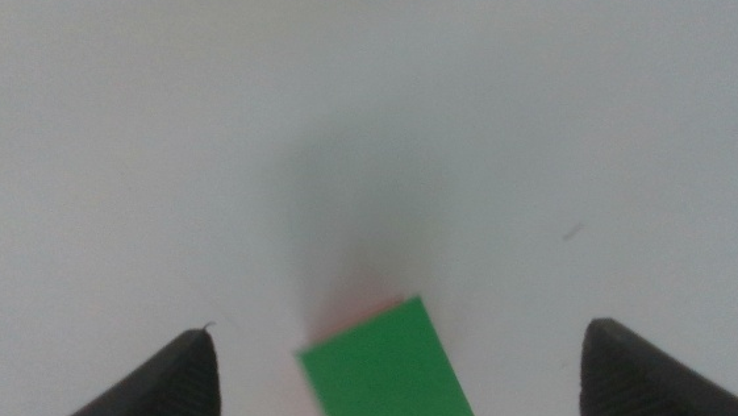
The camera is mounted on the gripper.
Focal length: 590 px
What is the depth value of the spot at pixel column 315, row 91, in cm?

33.8 cm

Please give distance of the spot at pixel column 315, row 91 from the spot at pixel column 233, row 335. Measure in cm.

14.0 cm

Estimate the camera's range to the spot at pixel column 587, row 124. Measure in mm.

338 mm

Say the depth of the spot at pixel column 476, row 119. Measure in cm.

33.8 cm

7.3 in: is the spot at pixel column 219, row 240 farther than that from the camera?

yes

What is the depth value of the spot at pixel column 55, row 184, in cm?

31.2 cm

